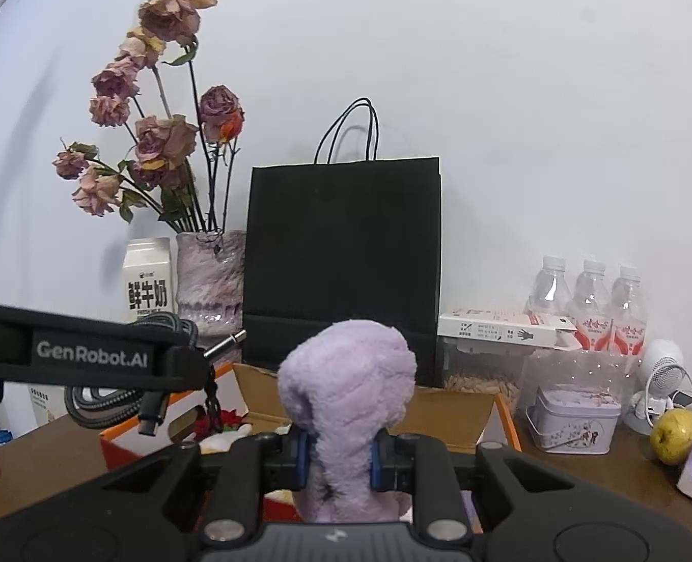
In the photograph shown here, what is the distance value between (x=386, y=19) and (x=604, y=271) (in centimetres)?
51.2

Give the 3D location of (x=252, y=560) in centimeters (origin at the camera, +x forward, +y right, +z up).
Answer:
(4.3, -1.4, -4.0)

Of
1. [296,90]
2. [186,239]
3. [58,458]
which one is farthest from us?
[296,90]

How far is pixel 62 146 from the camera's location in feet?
2.498

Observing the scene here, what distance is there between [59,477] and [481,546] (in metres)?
0.415

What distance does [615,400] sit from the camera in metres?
0.361

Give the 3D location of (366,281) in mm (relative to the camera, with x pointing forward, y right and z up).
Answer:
(447, 24, -1)

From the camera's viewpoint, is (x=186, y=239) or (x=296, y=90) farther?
(x=296, y=90)

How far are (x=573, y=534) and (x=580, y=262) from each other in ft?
1.730

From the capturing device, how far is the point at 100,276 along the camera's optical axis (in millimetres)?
736

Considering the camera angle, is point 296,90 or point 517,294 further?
point 296,90

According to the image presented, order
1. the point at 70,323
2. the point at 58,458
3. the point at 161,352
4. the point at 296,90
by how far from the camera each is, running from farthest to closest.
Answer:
the point at 296,90
the point at 58,458
the point at 161,352
the point at 70,323

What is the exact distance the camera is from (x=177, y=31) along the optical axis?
312mm

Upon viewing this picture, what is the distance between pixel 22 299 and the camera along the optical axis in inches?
34.30

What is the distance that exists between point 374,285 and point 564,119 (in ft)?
1.263

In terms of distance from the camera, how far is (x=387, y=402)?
0.107 m

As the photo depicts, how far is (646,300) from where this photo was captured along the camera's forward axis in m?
0.438

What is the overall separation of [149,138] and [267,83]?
272 millimetres

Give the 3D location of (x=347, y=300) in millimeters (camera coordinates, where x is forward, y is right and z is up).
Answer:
(457, 2, -23)

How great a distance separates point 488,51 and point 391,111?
7.48 inches

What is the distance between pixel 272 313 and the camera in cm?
48.9

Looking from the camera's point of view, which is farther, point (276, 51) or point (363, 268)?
point (276, 51)

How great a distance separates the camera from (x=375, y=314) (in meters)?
0.445
